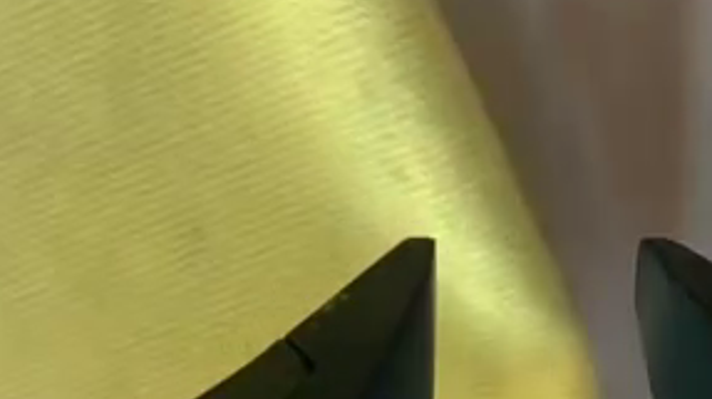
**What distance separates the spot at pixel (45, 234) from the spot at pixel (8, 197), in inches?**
Roughly 0.4 in in a straight line.

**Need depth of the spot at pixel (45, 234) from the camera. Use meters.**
I'd estimate 0.156 m.

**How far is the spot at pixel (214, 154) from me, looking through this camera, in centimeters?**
14.7 cm, roughly.

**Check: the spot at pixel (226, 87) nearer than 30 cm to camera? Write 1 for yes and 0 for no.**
1

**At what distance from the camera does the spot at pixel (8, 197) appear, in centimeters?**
Depth: 15.6 cm.

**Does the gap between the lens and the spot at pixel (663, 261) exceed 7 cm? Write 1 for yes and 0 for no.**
1

